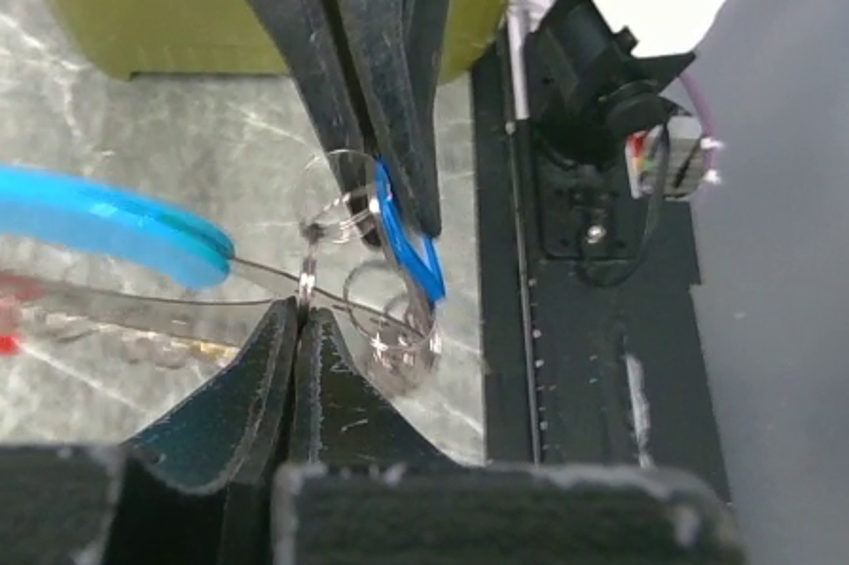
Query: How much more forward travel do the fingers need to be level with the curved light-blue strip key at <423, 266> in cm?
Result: 1.0 centimeters
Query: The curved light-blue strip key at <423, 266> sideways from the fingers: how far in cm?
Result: right: 2.4 centimeters
